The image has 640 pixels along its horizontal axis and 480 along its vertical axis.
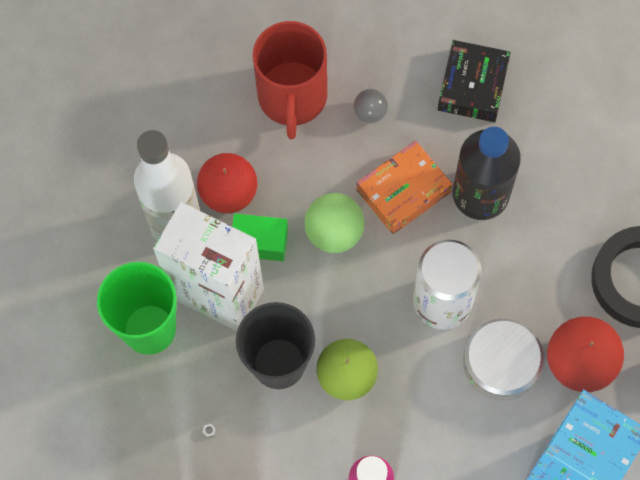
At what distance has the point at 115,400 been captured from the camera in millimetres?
1650

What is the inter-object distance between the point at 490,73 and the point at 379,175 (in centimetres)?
18.1

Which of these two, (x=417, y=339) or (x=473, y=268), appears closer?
(x=473, y=268)

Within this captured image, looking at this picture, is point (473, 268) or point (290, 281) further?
point (290, 281)

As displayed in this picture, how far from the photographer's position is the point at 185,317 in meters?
1.68

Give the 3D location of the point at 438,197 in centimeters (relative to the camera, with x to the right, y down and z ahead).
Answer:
(13.3, -4.8, 170.4)

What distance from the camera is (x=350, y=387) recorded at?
1598mm

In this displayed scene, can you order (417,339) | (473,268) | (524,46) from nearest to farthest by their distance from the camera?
(473,268) < (417,339) < (524,46)

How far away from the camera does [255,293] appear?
165.3 cm

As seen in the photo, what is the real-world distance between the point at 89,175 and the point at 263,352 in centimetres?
29.3

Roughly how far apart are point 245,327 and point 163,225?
149 millimetres

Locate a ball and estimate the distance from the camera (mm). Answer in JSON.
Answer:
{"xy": [370, 105], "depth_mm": 1719}

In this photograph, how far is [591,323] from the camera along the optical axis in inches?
63.01

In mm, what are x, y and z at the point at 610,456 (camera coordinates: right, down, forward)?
(273, 203, 1422)

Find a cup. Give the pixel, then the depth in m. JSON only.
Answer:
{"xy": [275, 344], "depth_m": 1.664}

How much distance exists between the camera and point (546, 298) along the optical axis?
66.19 inches

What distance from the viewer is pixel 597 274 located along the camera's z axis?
1664 millimetres

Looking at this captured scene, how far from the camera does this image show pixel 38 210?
172.3 centimetres

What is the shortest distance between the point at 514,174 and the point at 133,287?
0.43m
